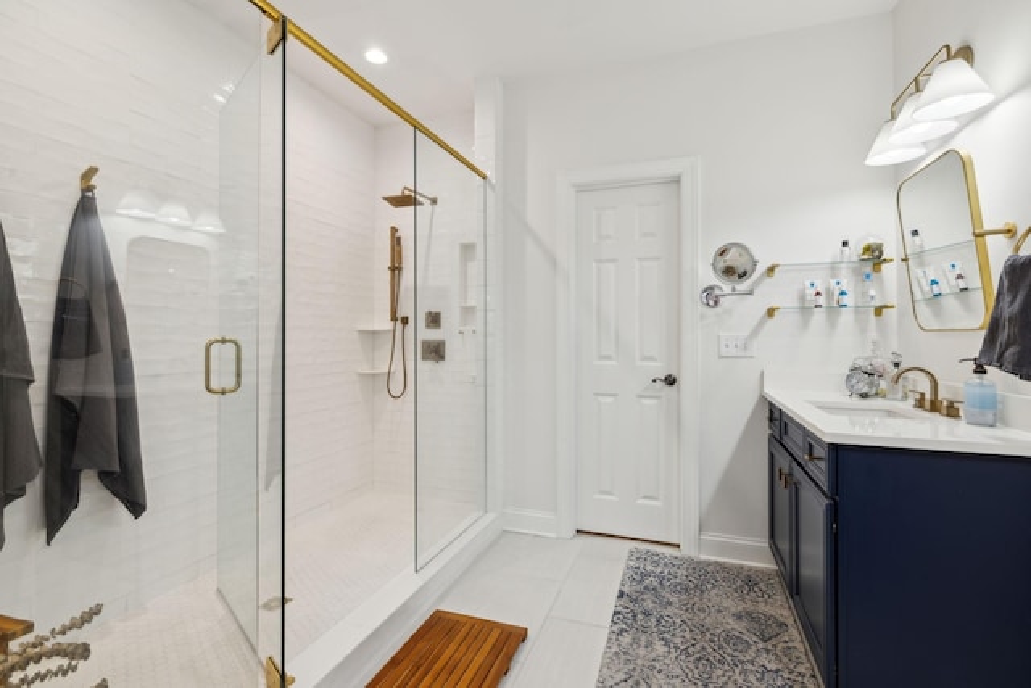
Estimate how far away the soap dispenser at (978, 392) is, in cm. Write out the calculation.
Endpoints: (976, 357), (972, 425)
Real span ≈ 22.3 cm
Apparent span = √((976 - 972)² + (425 - 357)²) = 68 px
Focal length ≈ 480 px
Depth = focal length · real span / apparent span = 480 · 22.3 / 68 = 157.4 cm
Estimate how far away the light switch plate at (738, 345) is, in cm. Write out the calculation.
Endpoints: (718, 345), (753, 345)
Real span ≈ 19.0 cm
Apparent span = 753 - 718 = 35 px
Depth = focal length · real span / apparent span = 480 · 19.0 / 35 = 260.6 cm
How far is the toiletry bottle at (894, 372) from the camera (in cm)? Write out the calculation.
Endpoints: (894, 351), (894, 398)
Real span ≈ 22.3 cm
Apparent span = 398 - 351 = 47 px
Depth = focal length · real span / apparent span = 480 · 22.3 / 47 = 227.7 cm
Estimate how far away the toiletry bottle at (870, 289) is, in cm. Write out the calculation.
Endpoints: (868, 271), (870, 304)
Real span ≈ 16.5 cm
Apparent span = √((870 - 868)² + (304 - 271)²) = 33 px
Depth = focal length · real span / apparent span = 480 · 16.5 / 33 = 240.0 cm
